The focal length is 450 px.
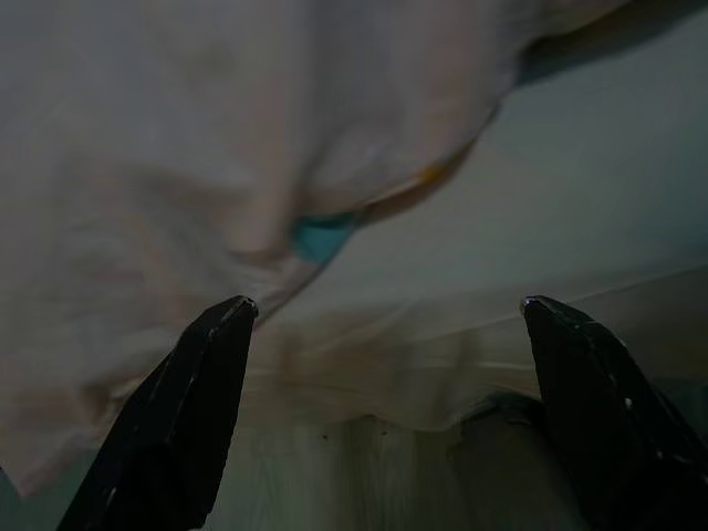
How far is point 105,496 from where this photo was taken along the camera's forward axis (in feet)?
0.202

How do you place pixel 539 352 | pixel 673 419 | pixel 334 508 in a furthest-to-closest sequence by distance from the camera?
pixel 334 508 → pixel 539 352 → pixel 673 419

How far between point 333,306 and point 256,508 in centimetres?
45.1

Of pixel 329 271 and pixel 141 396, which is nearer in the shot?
pixel 141 396

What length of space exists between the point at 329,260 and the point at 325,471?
43.3 cm

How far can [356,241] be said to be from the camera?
0.624 ft

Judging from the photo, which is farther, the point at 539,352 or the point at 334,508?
the point at 334,508

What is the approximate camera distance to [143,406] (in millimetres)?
73

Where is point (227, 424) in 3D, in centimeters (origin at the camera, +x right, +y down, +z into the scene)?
(-2.6, 3.2, 9.0)

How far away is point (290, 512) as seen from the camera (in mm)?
533

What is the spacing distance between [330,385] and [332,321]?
0.075m

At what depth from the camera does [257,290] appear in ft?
0.633

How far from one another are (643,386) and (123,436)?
8.5 centimetres

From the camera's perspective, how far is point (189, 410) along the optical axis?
0.243 ft

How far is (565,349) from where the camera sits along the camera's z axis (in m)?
0.092

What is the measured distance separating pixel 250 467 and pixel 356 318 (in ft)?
1.451

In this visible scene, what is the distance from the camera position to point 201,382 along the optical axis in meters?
0.079

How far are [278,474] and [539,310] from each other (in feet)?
1.737

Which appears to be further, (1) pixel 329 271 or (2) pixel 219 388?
(1) pixel 329 271

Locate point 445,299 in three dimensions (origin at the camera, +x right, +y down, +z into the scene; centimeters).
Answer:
(4.0, 1.6, 20.6)

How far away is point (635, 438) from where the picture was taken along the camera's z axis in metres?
0.070

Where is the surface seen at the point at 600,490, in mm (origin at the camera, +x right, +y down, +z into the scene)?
(42, 39, 78)

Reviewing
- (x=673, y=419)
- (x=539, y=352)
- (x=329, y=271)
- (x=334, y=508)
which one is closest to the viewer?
(x=673, y=419)
